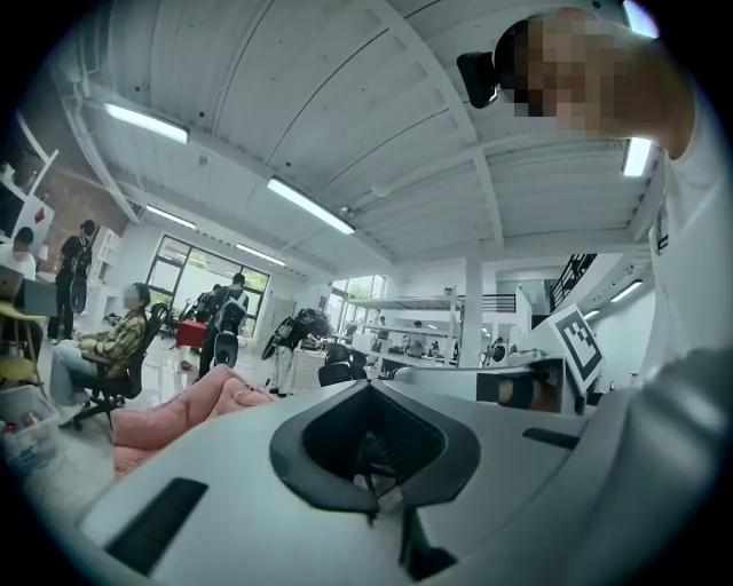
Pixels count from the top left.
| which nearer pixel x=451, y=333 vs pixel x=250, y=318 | pixel x=451, y=333 |
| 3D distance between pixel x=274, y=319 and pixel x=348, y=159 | 15.9 ft |
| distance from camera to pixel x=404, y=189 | 6.0 ft |
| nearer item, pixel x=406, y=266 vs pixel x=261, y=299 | pixel x=406, y=266 |
